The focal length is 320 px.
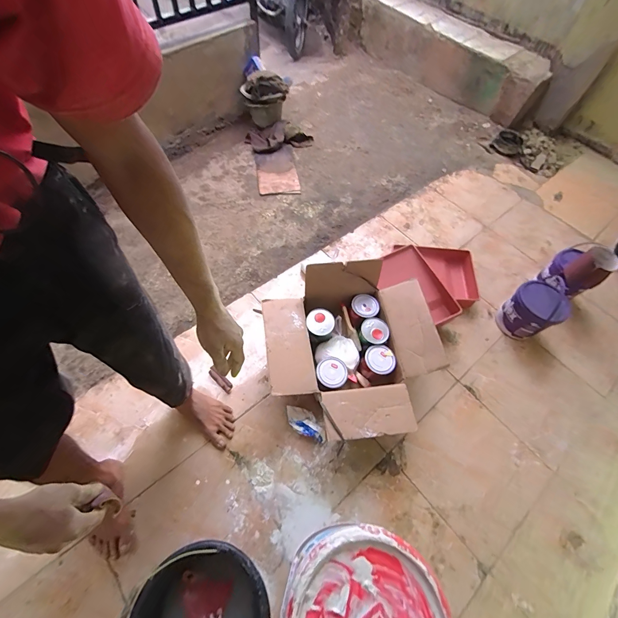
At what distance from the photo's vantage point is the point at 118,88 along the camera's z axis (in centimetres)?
23.5

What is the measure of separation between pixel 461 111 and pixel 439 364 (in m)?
2.140

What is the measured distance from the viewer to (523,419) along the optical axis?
1.185 metres

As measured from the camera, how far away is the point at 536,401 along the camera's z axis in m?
1.220

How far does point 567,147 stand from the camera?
2167mm

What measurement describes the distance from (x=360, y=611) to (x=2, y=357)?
764 mm

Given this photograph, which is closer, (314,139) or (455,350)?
(455,350)

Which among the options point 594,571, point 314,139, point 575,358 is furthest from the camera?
point 314,139

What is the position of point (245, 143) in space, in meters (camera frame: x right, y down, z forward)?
(-0.384, -1.002, 1.896)

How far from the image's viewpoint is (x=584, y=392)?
1268mm

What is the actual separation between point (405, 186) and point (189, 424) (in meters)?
1.606

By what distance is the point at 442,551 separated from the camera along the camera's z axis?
96.8 centimetres

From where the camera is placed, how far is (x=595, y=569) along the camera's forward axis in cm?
97.8

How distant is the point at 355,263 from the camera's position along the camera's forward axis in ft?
3.700

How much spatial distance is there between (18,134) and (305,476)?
105.0cm

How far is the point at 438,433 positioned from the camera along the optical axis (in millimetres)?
1136

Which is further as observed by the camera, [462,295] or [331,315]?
[462,295]

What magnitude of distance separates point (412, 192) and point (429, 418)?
1203 mm

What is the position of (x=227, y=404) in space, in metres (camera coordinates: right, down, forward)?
(-0.285, 0.329, 1.110)

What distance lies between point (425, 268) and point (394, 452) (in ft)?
2.373

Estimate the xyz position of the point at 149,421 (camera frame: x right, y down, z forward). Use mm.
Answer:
(-532, 373, 1067)

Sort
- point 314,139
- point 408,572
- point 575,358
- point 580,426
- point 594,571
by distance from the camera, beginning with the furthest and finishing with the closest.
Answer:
point 314,139 → point 575,358 → point 580,426 → point 594,571 → point 408,572

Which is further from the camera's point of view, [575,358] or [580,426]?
[575,358]
